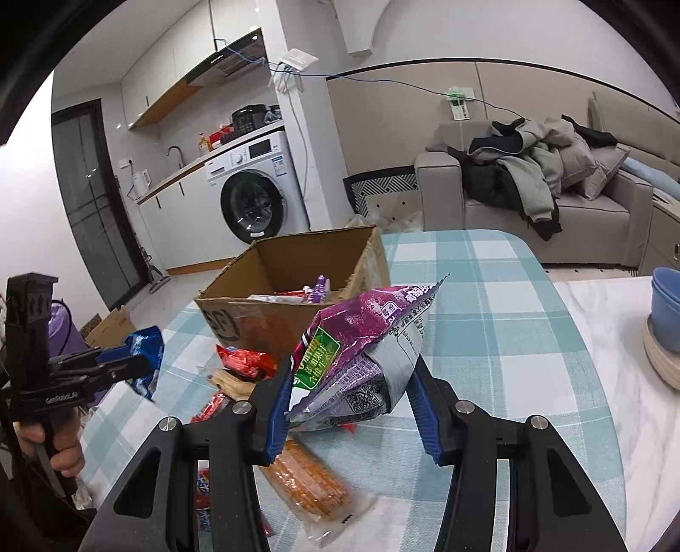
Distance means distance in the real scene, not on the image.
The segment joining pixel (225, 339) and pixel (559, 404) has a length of 42.5 centimetres.
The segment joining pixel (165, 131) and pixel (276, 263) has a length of 353.6 centimetres.
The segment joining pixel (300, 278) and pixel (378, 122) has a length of 213.6 centimetres.
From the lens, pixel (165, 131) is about 222.1 centimetres away.
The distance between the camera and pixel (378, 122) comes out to 194.5 centimetres.
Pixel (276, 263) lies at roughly 45.0 centimetres from the camera.
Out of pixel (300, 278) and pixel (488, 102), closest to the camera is pixel (300, 278).
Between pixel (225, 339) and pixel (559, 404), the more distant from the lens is pixel (225, 339).
